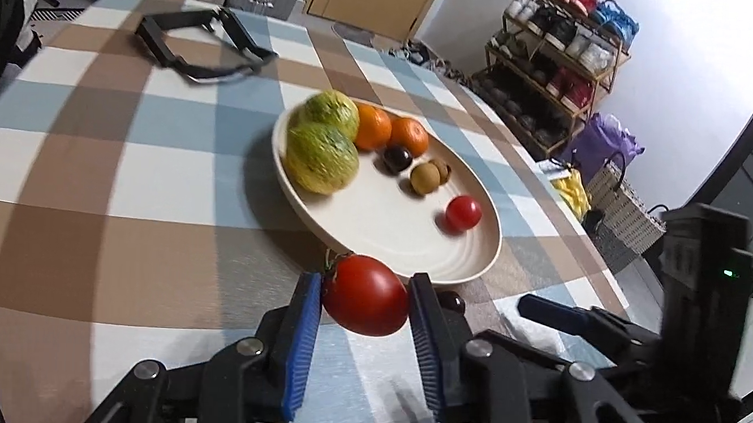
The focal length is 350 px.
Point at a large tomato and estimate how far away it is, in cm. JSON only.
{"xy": [366, 302], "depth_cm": 11.8}
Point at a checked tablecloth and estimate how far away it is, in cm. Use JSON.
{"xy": [90, 188], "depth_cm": 18.5}
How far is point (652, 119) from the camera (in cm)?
155.5
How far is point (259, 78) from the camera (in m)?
0.39
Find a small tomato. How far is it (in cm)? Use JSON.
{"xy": [463, 214], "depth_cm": 32.0}
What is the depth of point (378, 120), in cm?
34.6
